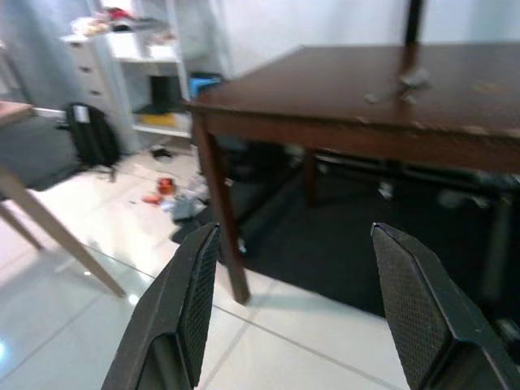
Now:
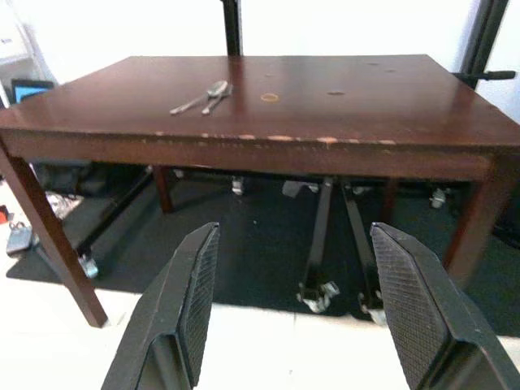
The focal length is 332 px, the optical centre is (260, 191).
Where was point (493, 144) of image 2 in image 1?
out of view
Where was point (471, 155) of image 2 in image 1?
out of view
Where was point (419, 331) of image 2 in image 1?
on the gripper
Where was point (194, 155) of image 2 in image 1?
[396, 147]
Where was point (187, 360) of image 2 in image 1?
on the gripper
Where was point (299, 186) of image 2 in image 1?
[460, 198]
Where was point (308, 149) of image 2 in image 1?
out of view
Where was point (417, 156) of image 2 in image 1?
out of view
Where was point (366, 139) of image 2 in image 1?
out of view
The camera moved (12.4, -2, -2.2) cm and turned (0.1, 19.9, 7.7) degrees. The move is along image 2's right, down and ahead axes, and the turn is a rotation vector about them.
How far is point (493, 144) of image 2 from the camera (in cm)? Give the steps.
Same point in image 1: out of view, so can't triangulate
Estimated depth ≈ 47.8 cm
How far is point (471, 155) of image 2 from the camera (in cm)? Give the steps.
Same point in image 1: out of view, so can't triangulate
Estimated depth ≈ 49.3 cm
